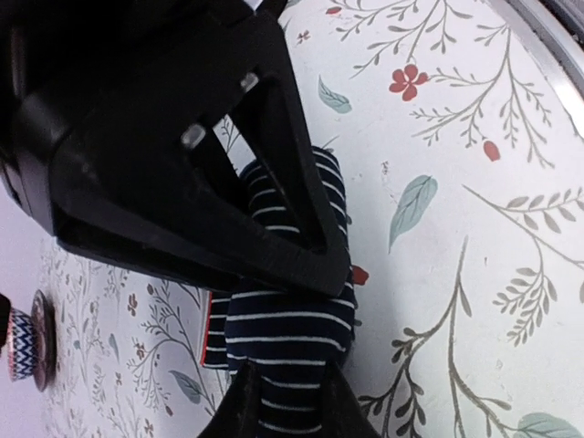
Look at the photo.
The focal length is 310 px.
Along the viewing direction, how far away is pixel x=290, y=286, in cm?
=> Pixel x=290, y=286 sits about 8.0 centimeters away.
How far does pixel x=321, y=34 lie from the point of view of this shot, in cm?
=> It's about 16.0 centimeters away.
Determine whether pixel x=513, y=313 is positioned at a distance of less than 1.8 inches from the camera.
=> No.
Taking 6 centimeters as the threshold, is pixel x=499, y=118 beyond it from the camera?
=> Yes.
